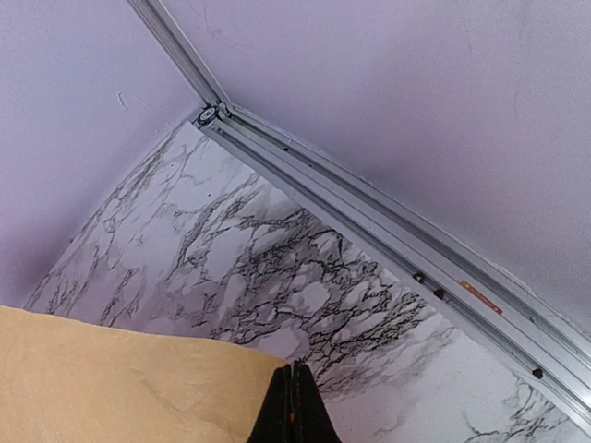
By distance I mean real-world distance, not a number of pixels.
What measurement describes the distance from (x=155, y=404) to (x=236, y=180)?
0.757 ft

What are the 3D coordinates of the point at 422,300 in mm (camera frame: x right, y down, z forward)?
(89, 54, 194)

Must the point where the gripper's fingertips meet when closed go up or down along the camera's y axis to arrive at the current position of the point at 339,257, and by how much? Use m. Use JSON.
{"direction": "up", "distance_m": 0.023}

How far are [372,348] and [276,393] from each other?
0.135m

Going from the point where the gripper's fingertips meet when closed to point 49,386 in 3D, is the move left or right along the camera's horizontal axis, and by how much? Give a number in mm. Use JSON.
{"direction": "left", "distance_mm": 171}

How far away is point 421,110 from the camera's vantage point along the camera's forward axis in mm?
168

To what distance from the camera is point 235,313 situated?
24.7cm

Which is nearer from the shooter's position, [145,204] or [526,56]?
[526,56]

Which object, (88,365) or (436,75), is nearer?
(436,75)

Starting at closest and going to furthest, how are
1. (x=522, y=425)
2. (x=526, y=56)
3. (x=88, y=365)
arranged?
(x=526, y=56) → (x=522, y=425) → (x=88, y=365)

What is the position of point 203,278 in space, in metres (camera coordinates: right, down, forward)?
(-0.076, 0.054, 0.280)

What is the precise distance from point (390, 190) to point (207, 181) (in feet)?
0.650

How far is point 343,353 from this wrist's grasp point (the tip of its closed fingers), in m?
0.116

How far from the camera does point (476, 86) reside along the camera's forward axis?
0.121 m

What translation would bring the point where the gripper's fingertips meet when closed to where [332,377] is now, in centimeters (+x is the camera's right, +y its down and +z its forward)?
(2.8, 5.2, 9.7)

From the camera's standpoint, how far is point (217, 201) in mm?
325

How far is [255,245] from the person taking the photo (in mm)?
275

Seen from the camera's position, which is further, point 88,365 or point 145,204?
point 145,204

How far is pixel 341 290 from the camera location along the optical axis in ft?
0.729

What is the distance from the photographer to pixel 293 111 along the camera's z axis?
31.8 cm

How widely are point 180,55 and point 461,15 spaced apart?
1.383 ft

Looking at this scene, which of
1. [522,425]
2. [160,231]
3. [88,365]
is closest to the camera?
[522,425]

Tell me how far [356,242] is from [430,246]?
56 mm

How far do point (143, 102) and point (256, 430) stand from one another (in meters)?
0.484

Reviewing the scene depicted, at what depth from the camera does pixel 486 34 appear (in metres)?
0.096

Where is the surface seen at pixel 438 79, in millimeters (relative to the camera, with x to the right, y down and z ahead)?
(76, -71, 139)

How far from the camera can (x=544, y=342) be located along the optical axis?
0.459 feet
